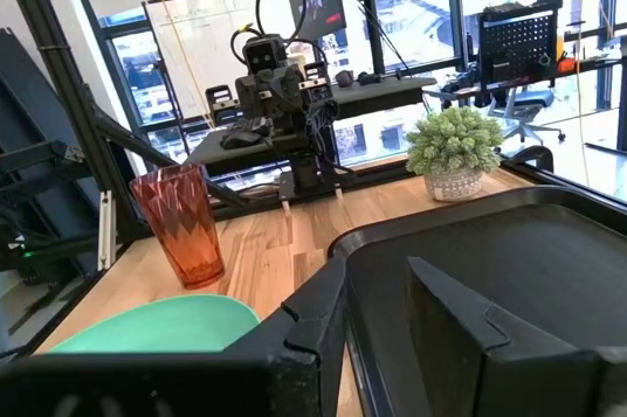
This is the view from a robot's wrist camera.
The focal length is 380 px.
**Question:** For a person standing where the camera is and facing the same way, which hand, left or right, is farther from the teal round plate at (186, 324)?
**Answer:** Right.

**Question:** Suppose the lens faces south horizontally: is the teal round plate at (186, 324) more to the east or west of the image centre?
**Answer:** East.

